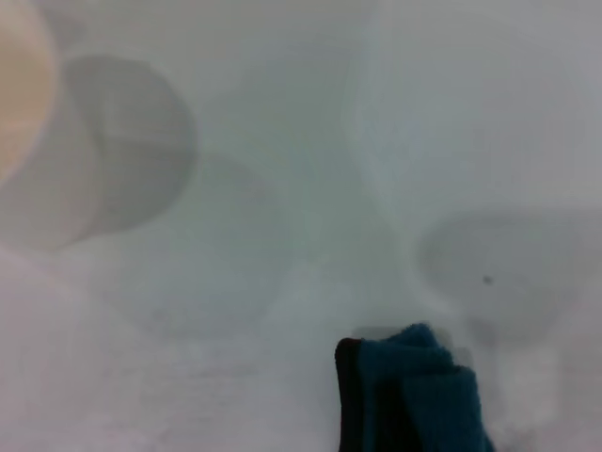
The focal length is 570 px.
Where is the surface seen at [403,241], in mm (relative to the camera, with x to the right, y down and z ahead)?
(37, 6, 223)

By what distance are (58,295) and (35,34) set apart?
4.28 inches

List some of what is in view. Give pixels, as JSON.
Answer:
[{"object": "rag", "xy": [415, 392]}]

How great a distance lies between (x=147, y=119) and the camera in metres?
0.229

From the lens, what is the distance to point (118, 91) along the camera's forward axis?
231 millimetres

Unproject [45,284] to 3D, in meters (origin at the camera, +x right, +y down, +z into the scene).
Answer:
(-0.095, 0.021, 0.210)

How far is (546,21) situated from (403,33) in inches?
2.53

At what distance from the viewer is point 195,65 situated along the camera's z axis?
0.237 metres

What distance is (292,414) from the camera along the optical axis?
204 mm

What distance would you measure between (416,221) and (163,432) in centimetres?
12.1

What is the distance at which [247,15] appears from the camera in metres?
0.244

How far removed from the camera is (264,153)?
0.229 m

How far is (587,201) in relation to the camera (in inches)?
9.15

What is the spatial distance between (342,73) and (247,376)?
12.8cm

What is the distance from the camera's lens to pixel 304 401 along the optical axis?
0.205m
